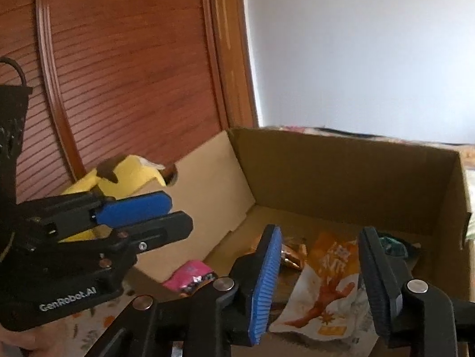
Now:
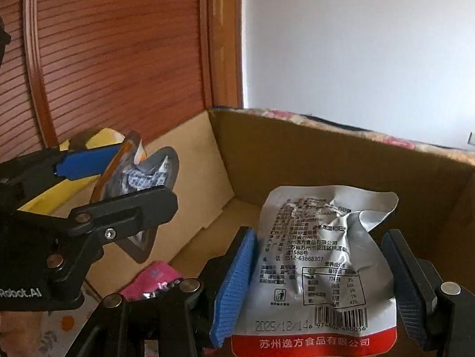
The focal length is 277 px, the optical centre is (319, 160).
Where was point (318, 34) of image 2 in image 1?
[323, 48]
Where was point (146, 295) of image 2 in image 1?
[183, 287]
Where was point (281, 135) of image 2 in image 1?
[291, 145]
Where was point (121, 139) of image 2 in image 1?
[147, 164]
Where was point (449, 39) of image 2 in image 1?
[449, 38]
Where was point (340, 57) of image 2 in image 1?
[346, 68]
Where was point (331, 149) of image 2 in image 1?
[334, 153]
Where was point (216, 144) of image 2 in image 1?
[236, 159]
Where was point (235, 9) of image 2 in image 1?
[240, 31]
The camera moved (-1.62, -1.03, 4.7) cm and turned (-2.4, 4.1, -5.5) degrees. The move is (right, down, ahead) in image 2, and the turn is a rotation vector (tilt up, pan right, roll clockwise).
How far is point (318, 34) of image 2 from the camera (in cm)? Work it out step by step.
Match in image 1: (323, 48)
Lens distortion: too large to triangulate
Depth ~ 177.0 cm
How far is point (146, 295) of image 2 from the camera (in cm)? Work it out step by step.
Match in image 1: (183, 287)
Lens distortion: too large to triangulate
Depth ~ 19.1 cm
